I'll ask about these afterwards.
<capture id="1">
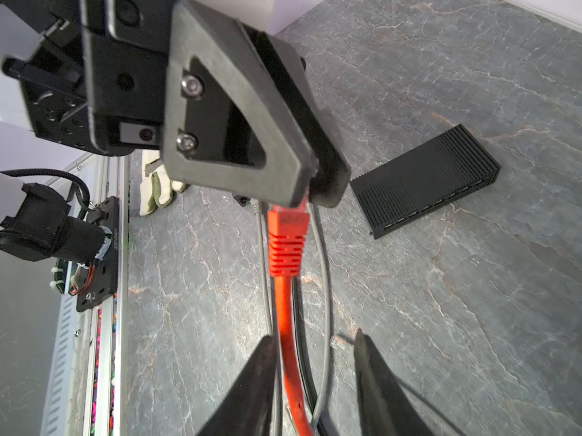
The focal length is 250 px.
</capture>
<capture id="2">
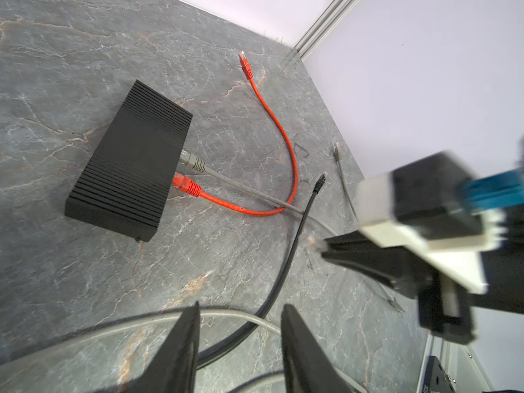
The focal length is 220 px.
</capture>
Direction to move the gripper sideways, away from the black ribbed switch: right.
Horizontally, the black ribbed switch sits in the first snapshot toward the right.
